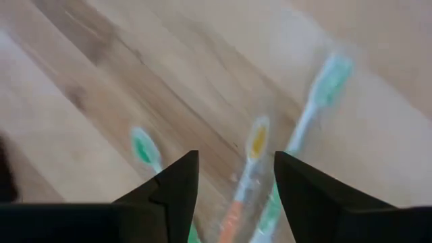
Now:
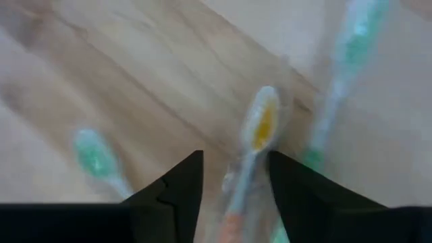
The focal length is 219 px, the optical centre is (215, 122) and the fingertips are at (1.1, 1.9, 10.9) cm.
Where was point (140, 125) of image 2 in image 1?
[177, 128]
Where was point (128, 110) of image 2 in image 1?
[170, 116]
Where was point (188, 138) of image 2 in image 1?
[211, 140]
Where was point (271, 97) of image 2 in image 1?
[264, 124]
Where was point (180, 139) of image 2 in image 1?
[205, 141]
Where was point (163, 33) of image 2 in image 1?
[199, 63]
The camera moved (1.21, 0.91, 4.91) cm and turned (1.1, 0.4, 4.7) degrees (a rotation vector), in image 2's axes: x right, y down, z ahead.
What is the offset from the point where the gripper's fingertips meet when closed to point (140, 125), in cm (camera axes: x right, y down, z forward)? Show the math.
In image 1: (177, 128)
Lens distortion: small
Without the rotation = (177, 128) rotated by (-1.1, -0.4, -4.7) degrees = (176, 135)
Shift in x = 176 - 140 = 36 px
Pixels from centre = 176 - 215 = -39 px
Depth = (focal length · move right - pixels from centre · move ahead) / shift = (219 · 1.21 - (-39) · 4.91) / 36 = (264.99 - (-191.49)) / 36 = 456.48 / 36 = 12.7 cm
Right of the camera = (x - centre x) · depth / focal length = (140 - 215) · 12.7 / 219 = -4.3 cm
Down from the camera = (y - centre y) · depth / focal length = (125 - 122) · 12.7 / 219 = 0.2 cm
From the fingertips = (right, down, depth) - fingertips = (-4.3, 0.2, 12.7) - (1.1, 1.9, 10.9) = (-5.4, -1.7, 1.8) cm
If I closed now, would that point be between the fingertips? no
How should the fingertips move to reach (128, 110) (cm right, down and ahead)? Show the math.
In image 1: (170, 116)
Lens distortion: small
Without the rotation = (170, 116) rotated by (-1.1, -0.4, -4.7) degrees = (168, 124)
Shift in x = 168 - 128 = 40 px
Pixels from centre = 168 - 215 = -47 px
Depth = (focal length · move right - pixels from centre · move ahead) / shift = (219 · 1.21 - (-47) · 4.91) / 40 = (264.99 - (-230.77)) / 40 = 495.76 / 40 = 12.4 cm
Right of the camera = (x - centre x) · depth / focal length = (128 - 215) · 12.4 / 219 = -4.9 cm
Down from the camera = (y - centre y) · depth / focal length = (110 - 122) · 12.4 / 219 = -0.7 cm
From the fingertips = (right, down, depth) - fingertips = (-4.9, -0.7, 12.4) - (1.1, 1.9, 10.9) = (-6.0, -2.6, 1.5) cm
If I closed now, would that point be between the fingertips? no
